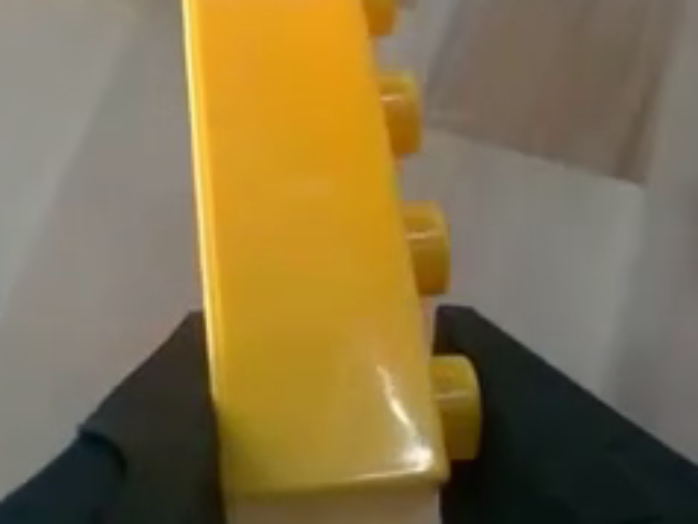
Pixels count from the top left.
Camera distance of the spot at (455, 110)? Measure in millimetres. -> 161 mm
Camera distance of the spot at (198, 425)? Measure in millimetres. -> 77 mm
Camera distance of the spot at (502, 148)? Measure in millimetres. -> 159 mm
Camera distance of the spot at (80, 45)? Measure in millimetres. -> 164 mm
